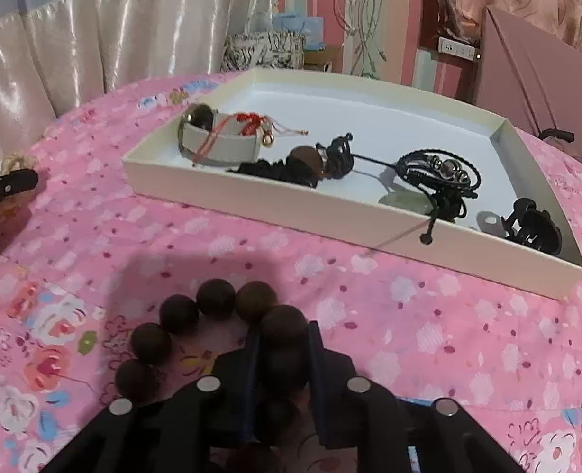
is the spot at pixel (56,350) behind the spot at pixel (321,354) depth-wise
=> Yep
Do you think the spot at pixel (449,292) or the spot at pixel (391,374) is closer to the camera?
=> The spot at pixel (391,374), I think.
Is the separation between the spot at pixel (325,462) and the camera under 2.1 in?
=> Nope
How much distance separates the camera from the spot at pixel (301,440)? (Unit: inches) Round it.
=> About 4 in from the camera.
From where this photo was taken, how far away is the spot at pixel (496,159)? (Unit: inches) Round it.
=> Maybe 10 in.
Please determine how far apart the spot at pixel (449,292) and the spot at pixel (301,440) are. (Unit: inches) Round it.
=> My estimate is 4 in.
